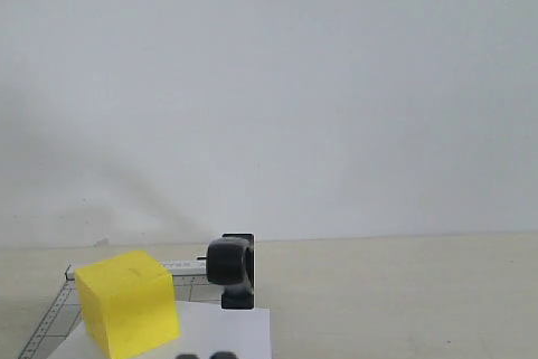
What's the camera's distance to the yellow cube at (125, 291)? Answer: 0.419 meters.
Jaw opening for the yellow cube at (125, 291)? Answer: 0.081 meters.
